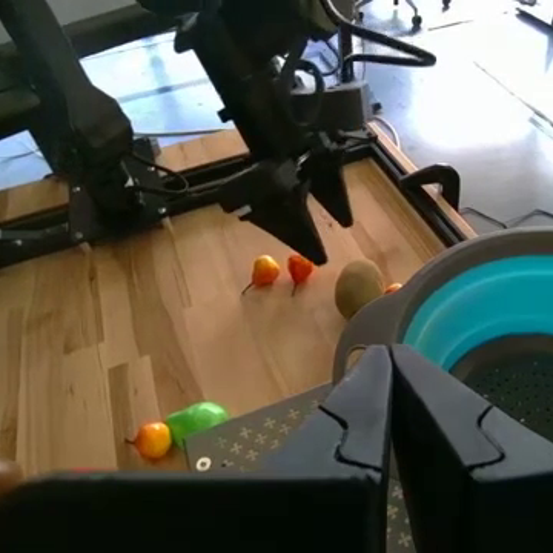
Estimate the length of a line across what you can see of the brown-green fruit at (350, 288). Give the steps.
True size ≈ 5.6 cm
Opposite edges: (335, 300), (378, 270)
Size in pixels = √((378 - 335)² + (300 - 270)²) = 52 px
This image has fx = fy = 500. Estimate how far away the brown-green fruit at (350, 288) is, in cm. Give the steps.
Distance from the camera = focal length · true size / size in pixels = 500 · 5.6 / 52 = 53.8 cm
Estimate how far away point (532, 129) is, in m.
2.344
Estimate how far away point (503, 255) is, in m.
0.310
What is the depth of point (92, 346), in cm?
54.1
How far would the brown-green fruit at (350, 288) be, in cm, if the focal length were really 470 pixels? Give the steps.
Distance from the camera = focal length · true size / size in pixels = 470 · 5.6 / 52 = 50.6 cm
